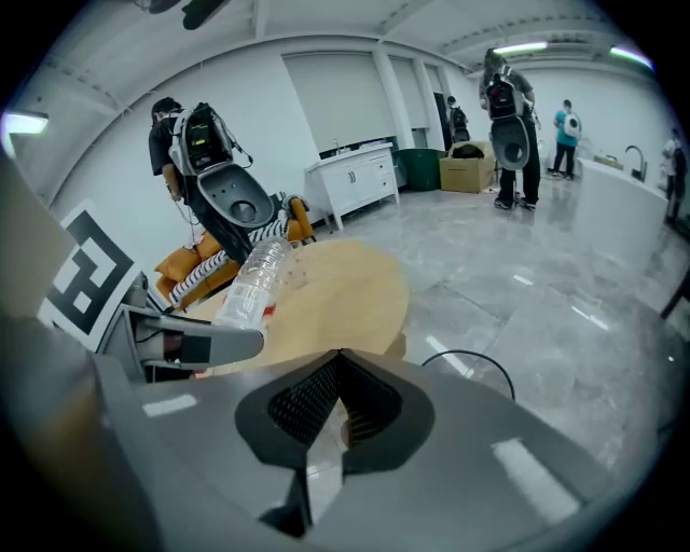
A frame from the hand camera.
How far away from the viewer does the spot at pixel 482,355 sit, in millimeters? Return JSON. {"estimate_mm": 276}
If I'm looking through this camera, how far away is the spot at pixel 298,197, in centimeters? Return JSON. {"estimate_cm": 140.7}
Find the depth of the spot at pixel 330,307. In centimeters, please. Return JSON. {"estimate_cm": 29.8}
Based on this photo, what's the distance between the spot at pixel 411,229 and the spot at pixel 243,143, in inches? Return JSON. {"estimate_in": 80.4}
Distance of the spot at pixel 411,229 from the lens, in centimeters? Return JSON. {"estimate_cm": 137.5}
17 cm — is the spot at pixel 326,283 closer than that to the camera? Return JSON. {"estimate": false}
